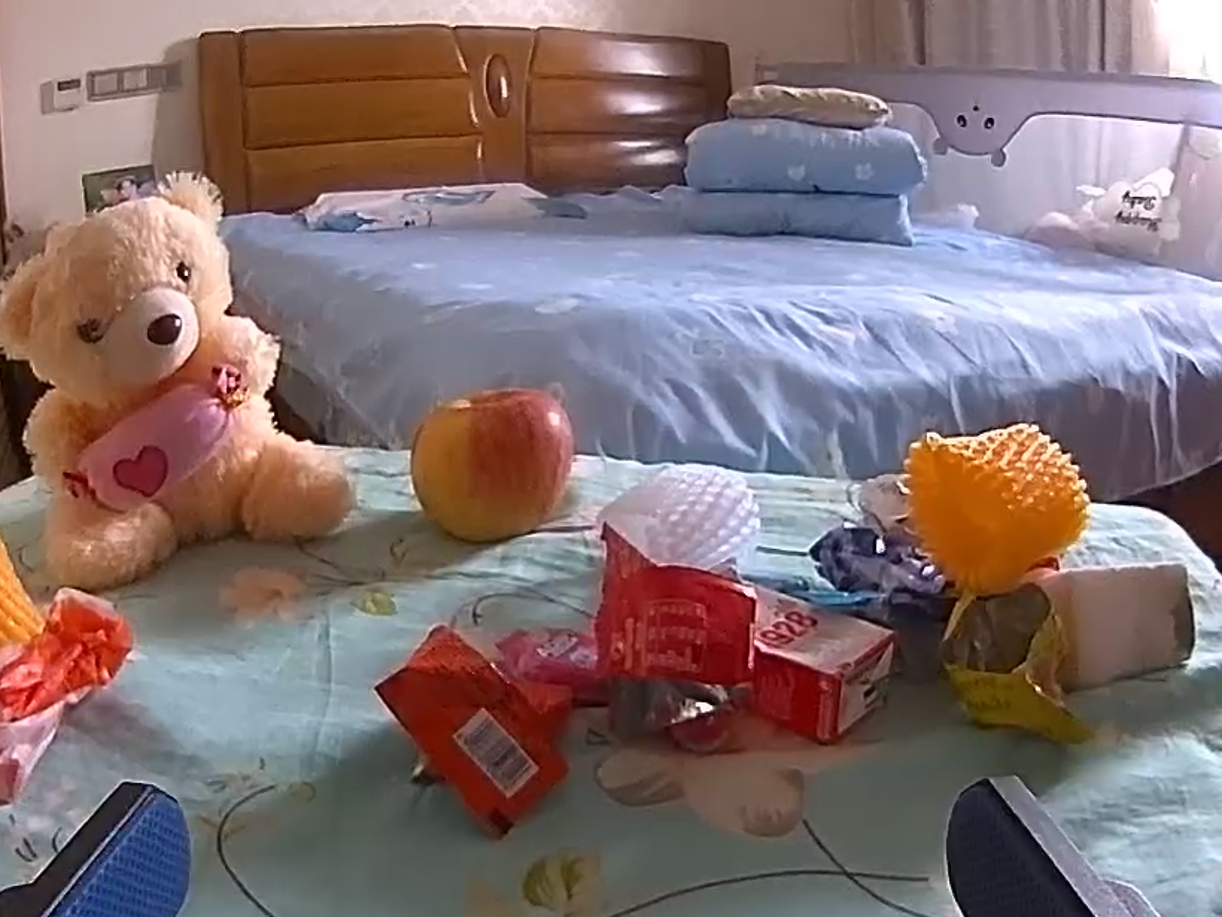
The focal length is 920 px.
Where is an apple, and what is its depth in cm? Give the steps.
Location: (489, 464)
Edge pixels: (410, 470), (572, 461)
Size in the image = sqrt((572 - 410)**2 + (470 - 461)**2) = 162 px
Physical size ~ 9.0 cm
Depth = focal length * physical size / size in the image = 920 * 9.0 / 162 = 51.1 cm
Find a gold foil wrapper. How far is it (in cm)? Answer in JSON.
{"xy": [1006, 662], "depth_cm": 32.3}
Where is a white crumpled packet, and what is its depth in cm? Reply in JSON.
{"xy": [1122, 618], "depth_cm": 34.9}
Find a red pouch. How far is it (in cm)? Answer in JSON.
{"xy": [671, 618], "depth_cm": 32.7}
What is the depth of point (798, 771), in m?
0.321
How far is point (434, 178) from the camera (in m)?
2.528
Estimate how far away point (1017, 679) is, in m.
0.313
